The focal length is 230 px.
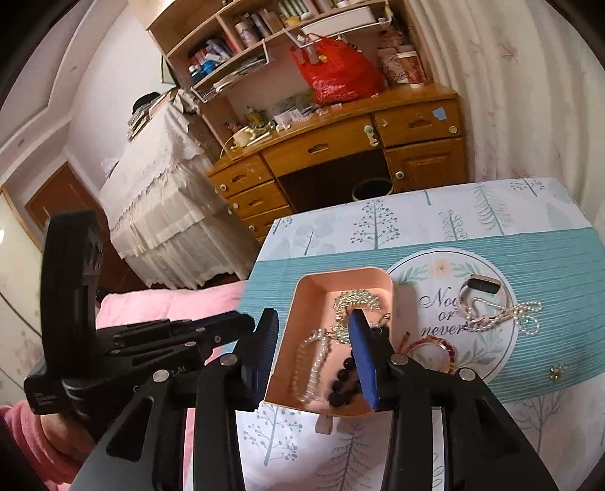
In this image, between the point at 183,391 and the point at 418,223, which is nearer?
the point at 183,391

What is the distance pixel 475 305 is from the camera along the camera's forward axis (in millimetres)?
231

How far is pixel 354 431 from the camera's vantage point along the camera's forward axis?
7.96 inches

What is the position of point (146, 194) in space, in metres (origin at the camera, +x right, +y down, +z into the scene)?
(-1.078, -0.421, 1.185)

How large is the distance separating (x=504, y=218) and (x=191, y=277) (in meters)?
1.814

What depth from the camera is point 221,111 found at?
1.128 m

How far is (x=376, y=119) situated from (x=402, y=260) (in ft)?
2.204

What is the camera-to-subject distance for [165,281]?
1760mm

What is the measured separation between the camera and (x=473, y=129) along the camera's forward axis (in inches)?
22.52

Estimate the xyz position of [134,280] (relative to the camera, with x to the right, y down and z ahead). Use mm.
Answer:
(-2377, 280, 2437)

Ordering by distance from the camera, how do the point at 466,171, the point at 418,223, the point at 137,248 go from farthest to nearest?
the point at 137,248, the point at 466,171, the point at 418,223

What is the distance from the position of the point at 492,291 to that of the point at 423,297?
96 millimetres

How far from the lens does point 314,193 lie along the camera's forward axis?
1.291 metres

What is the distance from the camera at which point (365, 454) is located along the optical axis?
178 mm

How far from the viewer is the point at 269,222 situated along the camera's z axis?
1.253m

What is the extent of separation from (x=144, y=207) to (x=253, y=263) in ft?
2.836

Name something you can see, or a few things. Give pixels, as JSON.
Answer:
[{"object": "tangled pearl chain", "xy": [503, 314]}, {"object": "red-and-gold bangle", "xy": [439, 346]}, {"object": "white pearl strand", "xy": [316, 359]}]

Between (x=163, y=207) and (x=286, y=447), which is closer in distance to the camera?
(x=286, y=447)
